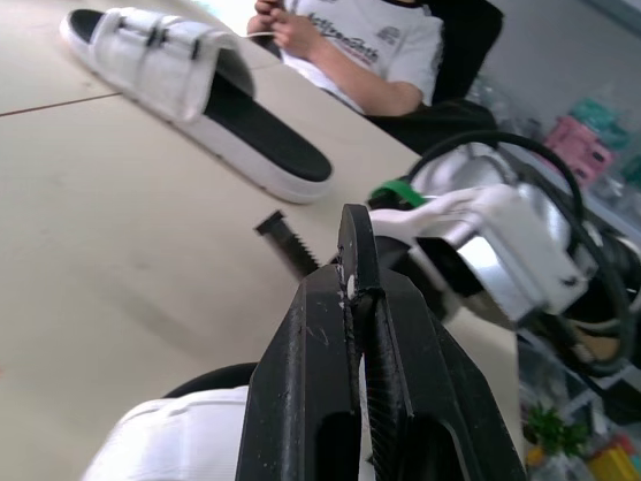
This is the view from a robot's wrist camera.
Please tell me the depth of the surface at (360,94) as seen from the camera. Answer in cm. 98.2 cm
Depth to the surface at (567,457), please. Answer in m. 1.147 m
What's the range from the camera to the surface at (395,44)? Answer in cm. 105.2 cm
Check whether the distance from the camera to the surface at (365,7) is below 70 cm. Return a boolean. false
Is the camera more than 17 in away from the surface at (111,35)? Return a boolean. false
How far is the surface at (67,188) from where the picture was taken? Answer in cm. 26.5 cm
